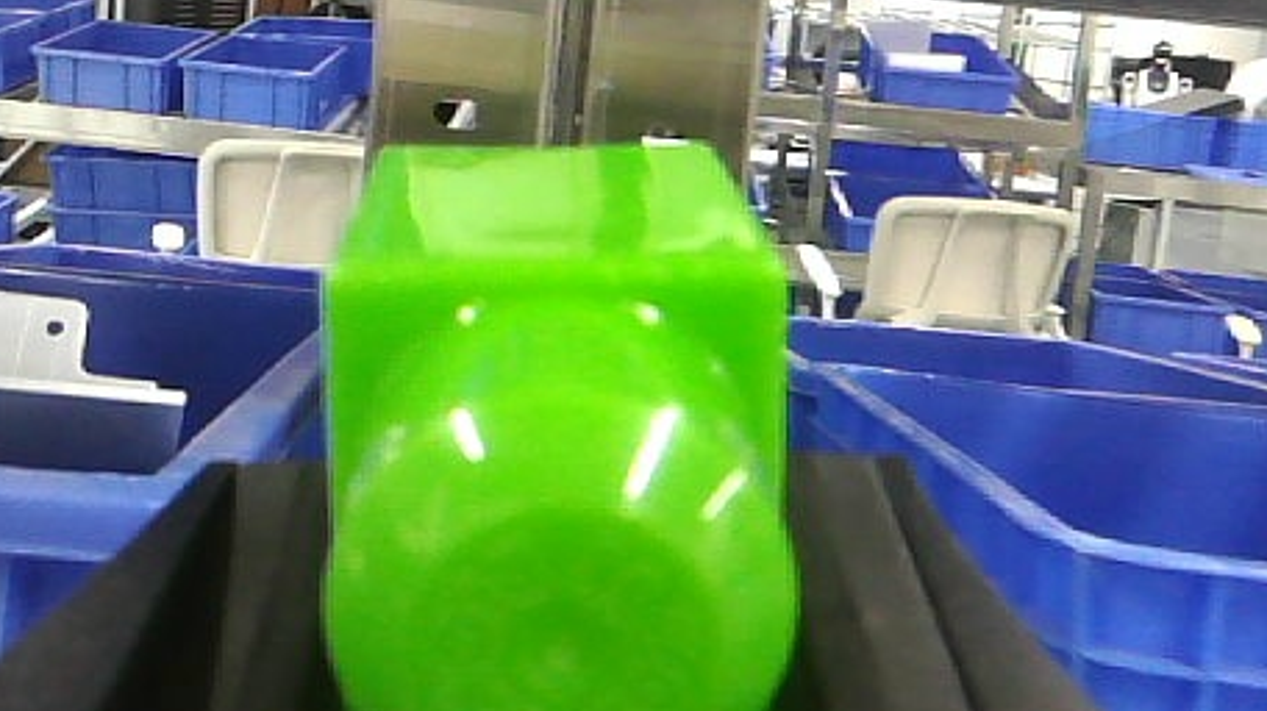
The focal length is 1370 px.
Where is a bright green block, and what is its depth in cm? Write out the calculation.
Pixel: (565, 579)
Edge pixels: (333, 519), (778, 515)
Size in the image = √((778 − 333)² + (519 − 515)²) = 445 px
Physical size ≈ 2.9 cm
Depth = focal length × physical size ÷ size in the image = 1370 × 2.9 ÷ 445 = 8.9 cm
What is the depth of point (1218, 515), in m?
0.761
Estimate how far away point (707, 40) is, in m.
0.373
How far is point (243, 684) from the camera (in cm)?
9.6
